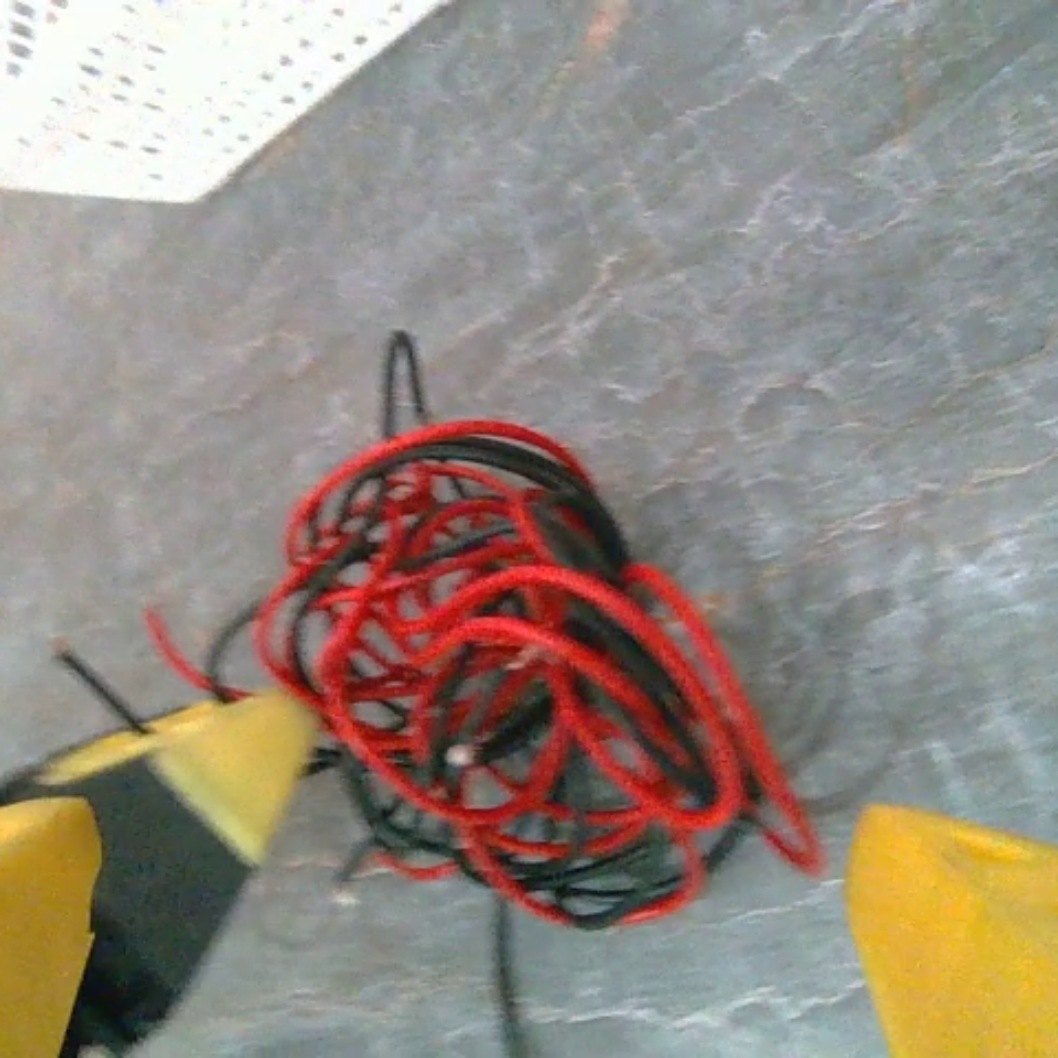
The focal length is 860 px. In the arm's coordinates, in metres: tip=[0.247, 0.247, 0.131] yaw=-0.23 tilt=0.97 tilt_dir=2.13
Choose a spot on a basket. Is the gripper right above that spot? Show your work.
Basket: pixel (65, 98)
Where the gripper would land: (887, 760)
Gap right in the picture ≈ -0.191 m
Gap up in the picture ≈ 0.194 m
Picture right, in the arm's axes = (cos(yaw), sin(yaw)) = (cos(-0.23), sin(-0.23)) = (0.974, -0.228)
Picture up, in the arm's axes = (-sin(yaw), cos(yaw)) = (0.228, 0.974)
Move = gap right × picture right + gap up × picture up = -0.191 × (0.974, -0.228) + 0.194 × (0.228, 0.974) = (-0.142, 0.233) m
Goal = tip + move = (0.247, 0.247) + (-0.142, 0.233) = (0.105, 0.480) m
Distance to move = √((-0.142)² + 0.233²) = 0.273 m
Lined up (within 0.02 m)? 0.273 ≥ 0.02, so no
